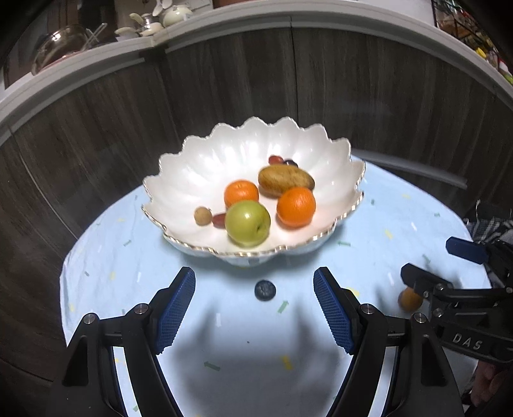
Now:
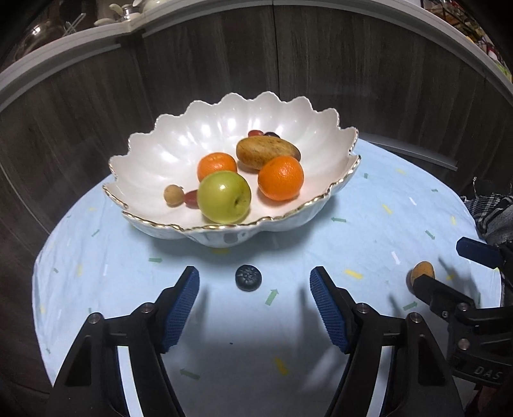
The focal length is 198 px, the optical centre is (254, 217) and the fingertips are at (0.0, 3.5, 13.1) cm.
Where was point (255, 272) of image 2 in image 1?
[271, 286]
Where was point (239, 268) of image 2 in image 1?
[258, 282]
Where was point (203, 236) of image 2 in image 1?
[233, 260]
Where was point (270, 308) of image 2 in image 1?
[281, 315]
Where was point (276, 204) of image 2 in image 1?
[291, 229]
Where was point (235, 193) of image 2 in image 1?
[257, 221]
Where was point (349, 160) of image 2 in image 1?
[354, 194]
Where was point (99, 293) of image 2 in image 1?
[133, 298]
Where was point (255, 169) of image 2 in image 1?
[274, 195]
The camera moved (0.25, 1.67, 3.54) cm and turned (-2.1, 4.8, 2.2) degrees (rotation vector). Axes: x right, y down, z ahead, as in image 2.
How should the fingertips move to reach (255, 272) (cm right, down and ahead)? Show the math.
Same point in image 1: (271, 286)
Lens distortion: small
Corrected for the turn = (271, 286) rotated by (2.1, -4.8, -2.2) degrees = (257, 277)
Parallax in y = 277 - 272 = 5 px, too small to triangulate
Depth by eye ≈ 15.2 cm
Right of the camera = (x - centre x) * depth / focal length = (255 - 254) * 15.2 / 198 = 0.1 cm
Down from the camera = (y - centre y) * depth / focal length = (272 - 217) * 15.2 / 198 = 4.2 cm
From the fingertips = (right, down, depth) - fingertips = (0.1, 4.2, 15.2) - (0.0, 3.5, 13.1) = (0.1, 0.7, 2.1) cm
Would the fingertips close on that exact spot? no
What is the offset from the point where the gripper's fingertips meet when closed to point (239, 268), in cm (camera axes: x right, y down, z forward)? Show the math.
Same point in image 1: (258, 282)
Lens distortion: small
Corrected for the turn = (258, 282) rotated by (2.1, -4.8, -2.2) degrees = (244, 274)
Parallax in y = 274 - 268 = 6 px, too small to triangulate
Depth by eye ≈ 15.5 cm
Right of the camera = (x - centre x) * depth / focal length = (239 - 254) * 15.5 / 198 = -1.2 cm
Down from the camera = (y - centre y) * depth / focal length = (268 - 217) * 15.5 / 198 = 4.0 cm
From the fingertips = (right, down, depth) - fingertips = (-1.2, 4.0, 15.5) - (0.0, 3.5, 13.1) = (-1.2, 0.5, 2.4) cm
Would the fingertips close on that exact spot? no
